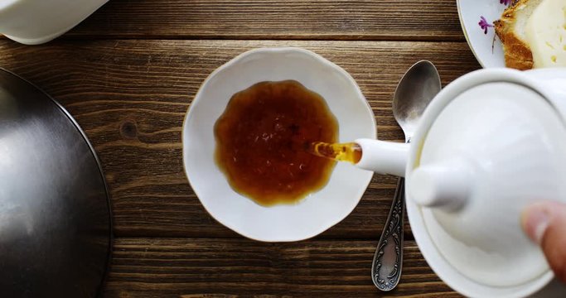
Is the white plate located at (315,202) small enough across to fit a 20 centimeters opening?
yep
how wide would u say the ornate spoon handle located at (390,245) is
1.5 centimeters
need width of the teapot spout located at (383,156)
1.6 centimeters
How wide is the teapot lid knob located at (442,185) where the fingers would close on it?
2.1 centimeters
